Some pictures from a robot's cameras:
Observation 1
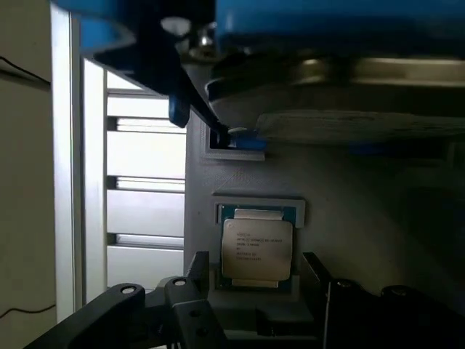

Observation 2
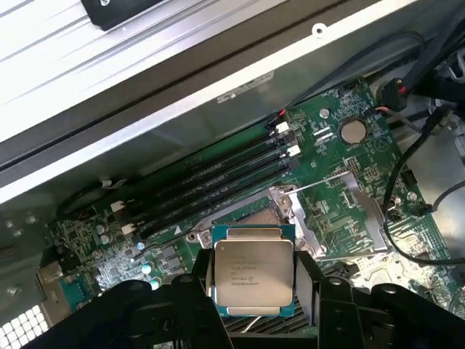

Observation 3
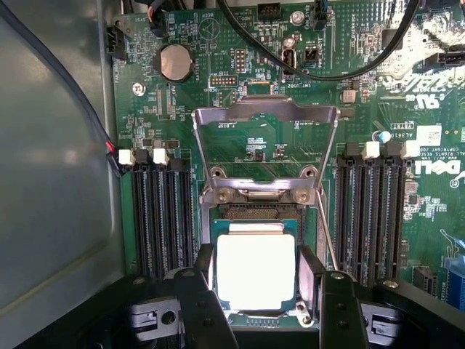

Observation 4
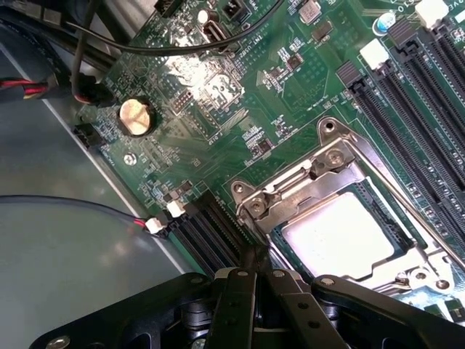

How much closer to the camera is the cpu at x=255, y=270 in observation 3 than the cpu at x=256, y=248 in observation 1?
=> 3.3 cm
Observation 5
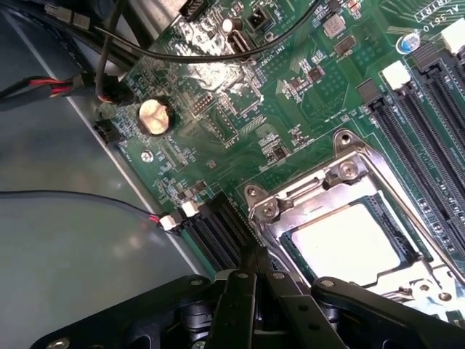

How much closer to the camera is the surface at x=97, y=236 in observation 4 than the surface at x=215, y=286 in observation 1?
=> 2.5 cm
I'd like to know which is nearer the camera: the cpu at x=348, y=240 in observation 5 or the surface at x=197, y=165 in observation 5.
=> The cpu at x=348, y=240 in observation 5
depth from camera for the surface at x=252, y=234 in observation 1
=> 17.0 cm
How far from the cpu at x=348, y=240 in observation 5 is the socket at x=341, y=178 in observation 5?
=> 3.2 cm
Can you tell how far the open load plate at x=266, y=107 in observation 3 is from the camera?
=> 11.5 cm
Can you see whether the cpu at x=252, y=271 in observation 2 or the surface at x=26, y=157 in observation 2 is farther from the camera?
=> The cpu at x=252, y=271 in observation 2
